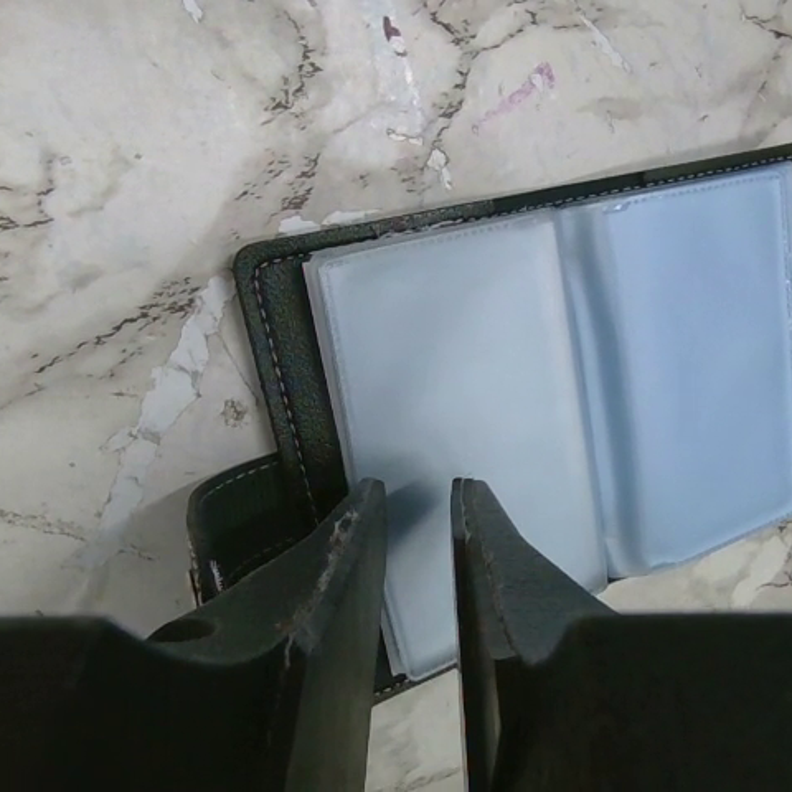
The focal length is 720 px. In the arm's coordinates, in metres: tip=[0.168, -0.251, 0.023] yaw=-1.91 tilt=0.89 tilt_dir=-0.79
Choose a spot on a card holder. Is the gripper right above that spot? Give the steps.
Card holder: pixel (675, 424)
Where the gripper would land: (412, 490)
Error right in the picture ≈ 0.073 m
Error up in the picture ≈ 0.010 m
Picture right, in the arm's axes = (cos(yaw), sin(yaw)) = (cos(-1.91), sin(-1.91)) = (-0.333, -0.943)
Picture up, in the arm's axes = (-sin(yaw), cos(yaw)) = (0.943, -0.333)
Move = error right · picture right + error up · picture up = 0.073 · (-0.333, -0.943) + 0.010 · (0.943, -0.333) = (-0.015, -0.072) m
New position = tip + move = (0.168, -0.251) + (-0.015, -0.072) = (0.153, -0.323) m
Distance to move = √((-0.015)² + (-0.072)²) = 0.074 m
Lined up (within 0.02 m)? 0.074 ≥ 0.02, so no
